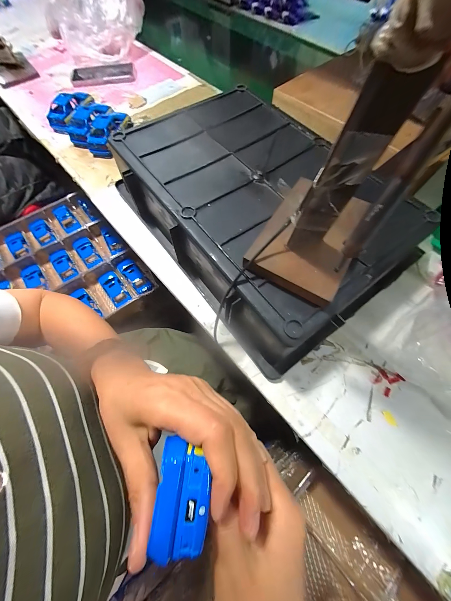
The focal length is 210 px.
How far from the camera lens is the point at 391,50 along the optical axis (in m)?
0.10

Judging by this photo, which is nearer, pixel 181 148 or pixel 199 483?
pixel 199 483

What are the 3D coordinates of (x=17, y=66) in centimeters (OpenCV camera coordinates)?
(-58.0, -65.0, 60.6)

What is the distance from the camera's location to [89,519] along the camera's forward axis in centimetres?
16.2

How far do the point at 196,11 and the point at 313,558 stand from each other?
1.71 meters

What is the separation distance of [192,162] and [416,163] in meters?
0.29

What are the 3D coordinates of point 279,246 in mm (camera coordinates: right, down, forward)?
(59, -58, 233)

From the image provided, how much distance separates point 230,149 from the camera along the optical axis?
32.9 centimetres

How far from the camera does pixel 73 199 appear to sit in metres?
0.69

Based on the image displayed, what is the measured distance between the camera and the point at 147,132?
0.34 metres

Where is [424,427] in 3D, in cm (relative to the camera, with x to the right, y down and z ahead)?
(24.2, 15.6, 25.3)

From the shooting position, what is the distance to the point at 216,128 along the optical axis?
1.144 feet

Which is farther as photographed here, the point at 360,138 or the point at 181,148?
the point at 181,148

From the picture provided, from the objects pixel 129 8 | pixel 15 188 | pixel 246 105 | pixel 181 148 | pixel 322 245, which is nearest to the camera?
pixel 322 245

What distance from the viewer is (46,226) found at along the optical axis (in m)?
0.67

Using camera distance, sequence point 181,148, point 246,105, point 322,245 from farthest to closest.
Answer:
point 246,105 → point 181,148 → point 322,245

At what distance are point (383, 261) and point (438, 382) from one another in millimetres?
149

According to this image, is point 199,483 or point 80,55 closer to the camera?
point 199,483

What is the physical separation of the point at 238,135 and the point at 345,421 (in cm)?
43.8

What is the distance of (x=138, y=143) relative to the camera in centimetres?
32.4

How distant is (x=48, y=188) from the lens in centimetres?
88.4

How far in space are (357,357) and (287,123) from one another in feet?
1.26

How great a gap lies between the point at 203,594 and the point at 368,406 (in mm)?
341
